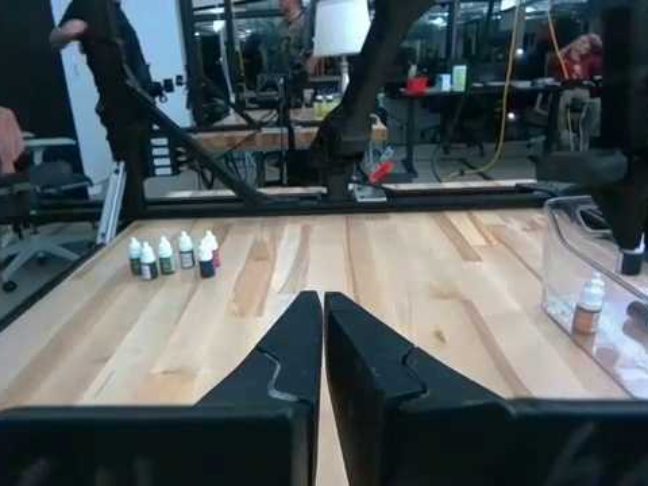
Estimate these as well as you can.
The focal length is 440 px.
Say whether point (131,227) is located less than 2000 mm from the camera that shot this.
Yes

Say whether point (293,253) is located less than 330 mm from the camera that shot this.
No

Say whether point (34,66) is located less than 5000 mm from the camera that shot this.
Yes

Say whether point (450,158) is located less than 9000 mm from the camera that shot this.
Yes

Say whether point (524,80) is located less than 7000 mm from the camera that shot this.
Yes

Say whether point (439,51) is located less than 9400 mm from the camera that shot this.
Yes

